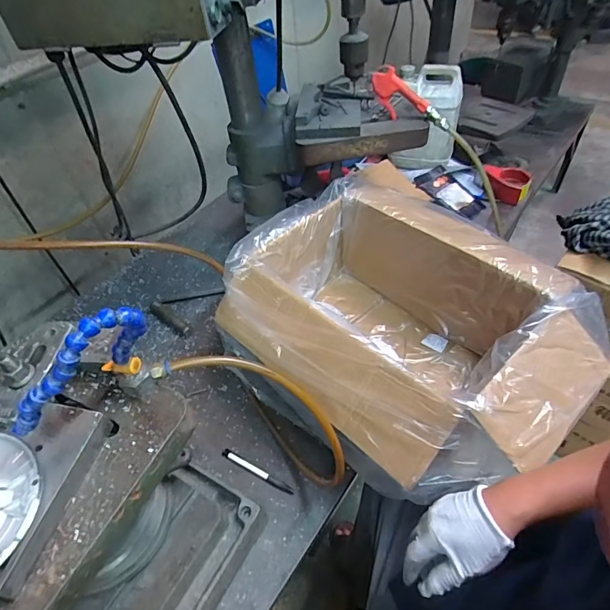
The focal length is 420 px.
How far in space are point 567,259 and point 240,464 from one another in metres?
0.83

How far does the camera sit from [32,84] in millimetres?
901

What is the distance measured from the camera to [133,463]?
0.39 metres

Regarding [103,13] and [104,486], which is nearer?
[104,486]

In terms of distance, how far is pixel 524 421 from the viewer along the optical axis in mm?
511

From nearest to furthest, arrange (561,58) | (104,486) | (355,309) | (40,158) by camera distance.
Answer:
(104,486)
(355,309)
(40,158)
(561,58)

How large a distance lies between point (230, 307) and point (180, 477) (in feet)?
0.92

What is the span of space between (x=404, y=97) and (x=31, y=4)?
24.40 inches

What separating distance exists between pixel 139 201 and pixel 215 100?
1.444 feet

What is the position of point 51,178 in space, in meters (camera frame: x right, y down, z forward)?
(-0.632, -0.316, 1.038)

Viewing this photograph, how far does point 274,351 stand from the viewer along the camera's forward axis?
641 mm

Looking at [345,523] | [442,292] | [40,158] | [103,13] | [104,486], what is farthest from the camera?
[345,523]

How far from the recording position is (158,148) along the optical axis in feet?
3.91

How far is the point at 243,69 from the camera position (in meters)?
0.80

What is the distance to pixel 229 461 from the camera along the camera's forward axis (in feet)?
2.33

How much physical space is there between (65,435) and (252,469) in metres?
0.36

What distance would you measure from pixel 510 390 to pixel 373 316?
397mm

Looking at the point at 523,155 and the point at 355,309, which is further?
the point at 523,155

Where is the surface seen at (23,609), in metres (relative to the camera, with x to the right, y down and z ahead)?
(-0.219, 0.236, 0.323)

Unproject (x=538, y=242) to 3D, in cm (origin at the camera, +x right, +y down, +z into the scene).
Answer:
(107.2, -28.9, 191.5)

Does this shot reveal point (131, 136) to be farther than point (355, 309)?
Yes

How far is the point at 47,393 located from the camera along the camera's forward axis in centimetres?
31.7

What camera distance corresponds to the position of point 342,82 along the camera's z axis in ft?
2.82
